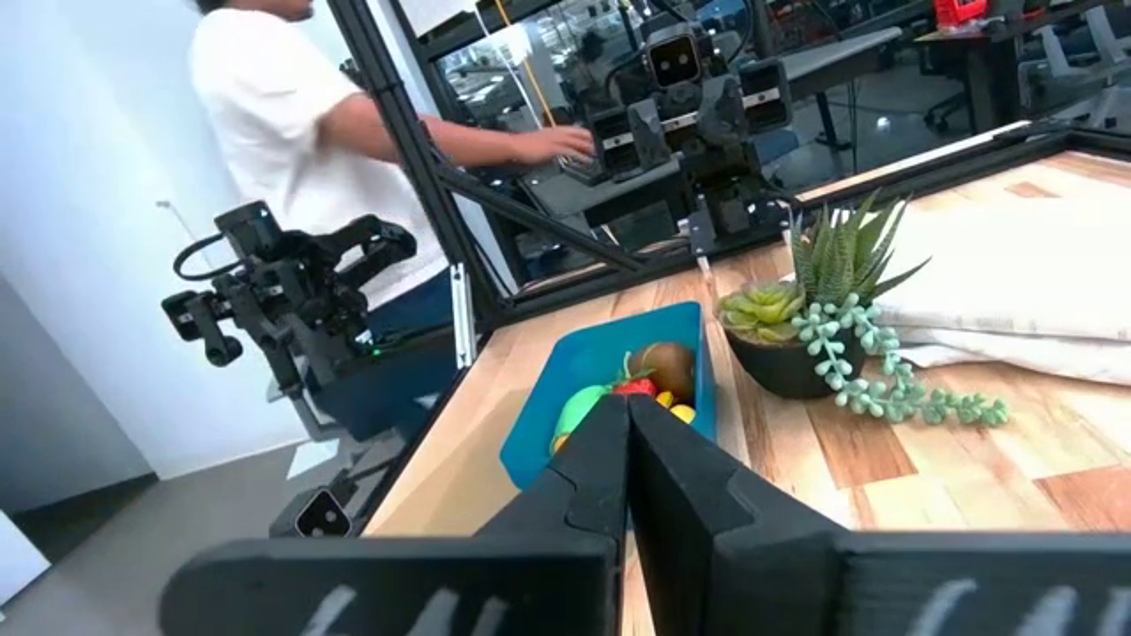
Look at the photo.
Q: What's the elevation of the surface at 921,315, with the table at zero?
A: ~3.3 cm
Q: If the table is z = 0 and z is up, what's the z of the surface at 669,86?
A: ~22.3 cm
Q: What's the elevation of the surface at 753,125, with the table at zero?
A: ~16.3 cm
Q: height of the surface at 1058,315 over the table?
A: ~3.3 cm
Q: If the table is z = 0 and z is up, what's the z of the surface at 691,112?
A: ~19.4 cm
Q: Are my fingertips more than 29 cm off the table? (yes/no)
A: no
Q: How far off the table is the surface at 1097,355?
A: ~1.6 cm
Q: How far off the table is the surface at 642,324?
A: ~6.1 cm
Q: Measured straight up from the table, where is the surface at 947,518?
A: ~0.0 cm
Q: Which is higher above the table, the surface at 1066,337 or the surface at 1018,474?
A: the surface at 1066,337
